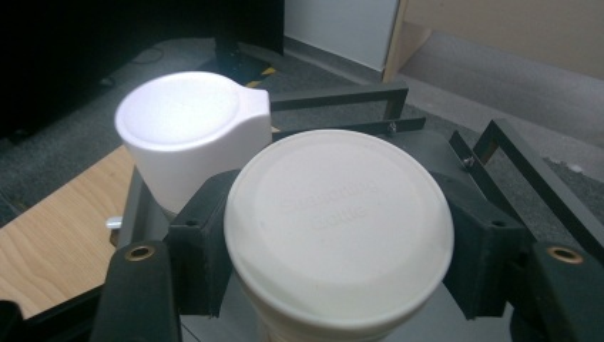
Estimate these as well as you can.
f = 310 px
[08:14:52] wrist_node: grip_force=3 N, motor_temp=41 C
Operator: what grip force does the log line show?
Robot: the log line shows a grip force of 3 N.
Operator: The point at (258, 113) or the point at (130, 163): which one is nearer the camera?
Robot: The point at (258, 113).
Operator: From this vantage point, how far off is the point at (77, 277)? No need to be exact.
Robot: 384 millimeters.
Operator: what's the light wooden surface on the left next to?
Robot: a dark grey metal tray or frame
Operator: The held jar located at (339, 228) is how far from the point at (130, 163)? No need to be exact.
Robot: 517 millimeters.
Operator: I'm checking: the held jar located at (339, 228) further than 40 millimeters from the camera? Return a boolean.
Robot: True
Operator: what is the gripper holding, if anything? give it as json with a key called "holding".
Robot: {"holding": "white round-lidded container"}
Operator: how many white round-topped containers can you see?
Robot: two
